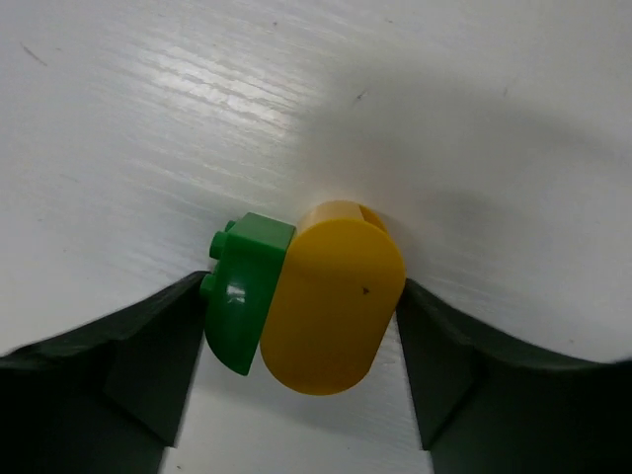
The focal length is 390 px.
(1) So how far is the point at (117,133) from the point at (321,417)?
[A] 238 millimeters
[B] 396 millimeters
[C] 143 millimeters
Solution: C
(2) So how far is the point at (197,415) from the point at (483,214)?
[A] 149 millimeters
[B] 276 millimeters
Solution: A
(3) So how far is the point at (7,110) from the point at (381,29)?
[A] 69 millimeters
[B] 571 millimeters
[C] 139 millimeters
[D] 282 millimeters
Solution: C
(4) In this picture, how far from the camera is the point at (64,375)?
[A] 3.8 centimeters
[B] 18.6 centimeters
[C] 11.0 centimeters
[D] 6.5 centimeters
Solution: D
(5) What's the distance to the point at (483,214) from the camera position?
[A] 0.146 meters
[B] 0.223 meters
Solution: A
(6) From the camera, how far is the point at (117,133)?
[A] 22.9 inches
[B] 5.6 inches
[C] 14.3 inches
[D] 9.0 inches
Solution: B
